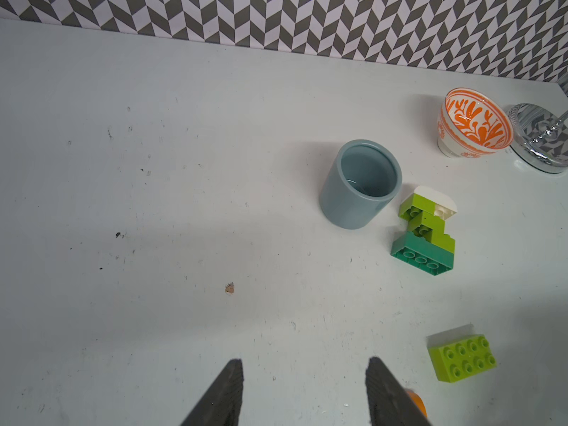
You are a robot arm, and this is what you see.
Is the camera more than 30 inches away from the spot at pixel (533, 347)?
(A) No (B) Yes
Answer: (A)
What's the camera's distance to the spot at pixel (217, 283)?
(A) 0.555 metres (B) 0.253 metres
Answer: (B)
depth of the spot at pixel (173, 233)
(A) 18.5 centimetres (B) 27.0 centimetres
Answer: (B)
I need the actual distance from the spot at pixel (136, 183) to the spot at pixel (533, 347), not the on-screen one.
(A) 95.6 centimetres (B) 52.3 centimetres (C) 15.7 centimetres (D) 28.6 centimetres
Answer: (B)
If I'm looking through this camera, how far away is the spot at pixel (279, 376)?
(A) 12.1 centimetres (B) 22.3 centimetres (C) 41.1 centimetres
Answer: (B)
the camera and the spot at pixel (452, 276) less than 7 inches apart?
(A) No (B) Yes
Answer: (A)
